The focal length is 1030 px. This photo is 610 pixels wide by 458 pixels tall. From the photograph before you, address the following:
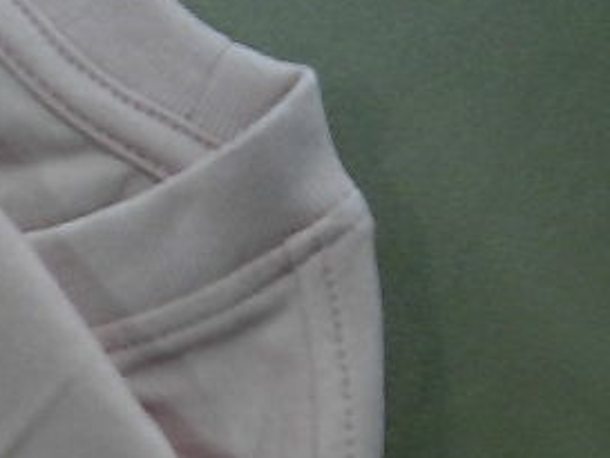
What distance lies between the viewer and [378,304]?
6.24 inches

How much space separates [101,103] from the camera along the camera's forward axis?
0.16m

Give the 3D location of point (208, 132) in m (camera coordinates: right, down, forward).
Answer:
(-0.015, -0.015, 0.159)

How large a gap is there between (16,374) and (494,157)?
8.0 cm

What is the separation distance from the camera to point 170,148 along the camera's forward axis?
15.9cm

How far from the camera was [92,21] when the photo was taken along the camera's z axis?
162 millimetres

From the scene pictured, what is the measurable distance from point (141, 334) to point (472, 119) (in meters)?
0.06

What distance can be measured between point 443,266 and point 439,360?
0.01 m

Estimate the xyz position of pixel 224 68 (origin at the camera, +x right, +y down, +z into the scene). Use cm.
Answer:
(-1.2, -2.5, 16.1)

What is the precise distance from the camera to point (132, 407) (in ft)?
0.50

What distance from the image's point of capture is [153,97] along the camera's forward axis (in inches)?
6.31

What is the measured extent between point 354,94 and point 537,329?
0.04 meters

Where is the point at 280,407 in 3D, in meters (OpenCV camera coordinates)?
(-0.004, 0.027, 0.156)

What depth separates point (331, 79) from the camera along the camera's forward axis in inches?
6.46

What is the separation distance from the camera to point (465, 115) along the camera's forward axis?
0.543 ft

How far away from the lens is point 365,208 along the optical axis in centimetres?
16.1

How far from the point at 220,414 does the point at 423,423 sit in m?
0.03

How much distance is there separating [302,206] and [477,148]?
0.092 feet
